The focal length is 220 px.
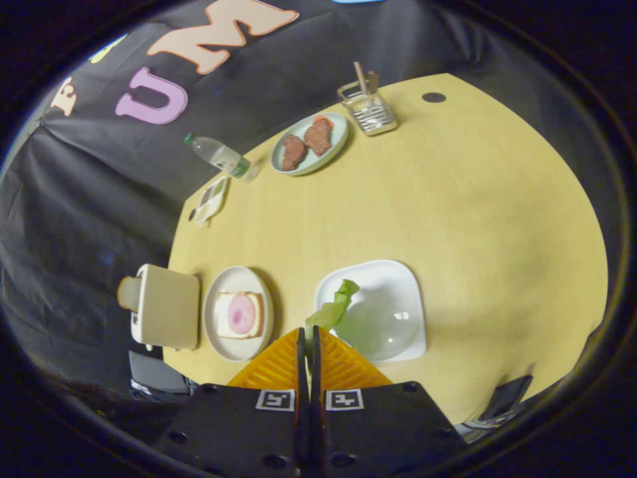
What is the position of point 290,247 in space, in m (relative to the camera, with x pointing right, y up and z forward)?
(-0.048, -0.017, 0.380)

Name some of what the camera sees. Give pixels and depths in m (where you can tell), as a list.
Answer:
- leafy greens [334,309]
- yellow wooden table [480,199]: 0.236 m
- round white plate [215,332]: 0.384 m
- plastic bottle [218,156]: 0.461 m
- pale green plate [334,143]: 0.419 m
- small packet [212,199]: 0.632 m

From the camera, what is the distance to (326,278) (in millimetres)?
296

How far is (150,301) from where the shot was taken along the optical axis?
36.2 cm

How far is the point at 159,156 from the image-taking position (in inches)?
26.66

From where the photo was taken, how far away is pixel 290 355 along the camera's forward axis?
102mm

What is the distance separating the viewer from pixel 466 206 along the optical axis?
246mm

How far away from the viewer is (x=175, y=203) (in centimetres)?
91.9

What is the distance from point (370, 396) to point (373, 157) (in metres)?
0.40

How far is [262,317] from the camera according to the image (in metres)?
0.33

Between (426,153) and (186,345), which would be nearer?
(426,153)

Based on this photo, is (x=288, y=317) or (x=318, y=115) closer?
(x=288, y=317)

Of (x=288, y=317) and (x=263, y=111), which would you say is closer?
(x=288, y=317)

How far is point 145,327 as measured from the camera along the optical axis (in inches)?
12.81

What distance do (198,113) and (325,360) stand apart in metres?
0.85

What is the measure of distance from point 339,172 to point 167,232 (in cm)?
92.5

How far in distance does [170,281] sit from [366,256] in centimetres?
45.3

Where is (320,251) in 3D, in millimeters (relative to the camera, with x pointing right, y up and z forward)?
(4, -23, 341)
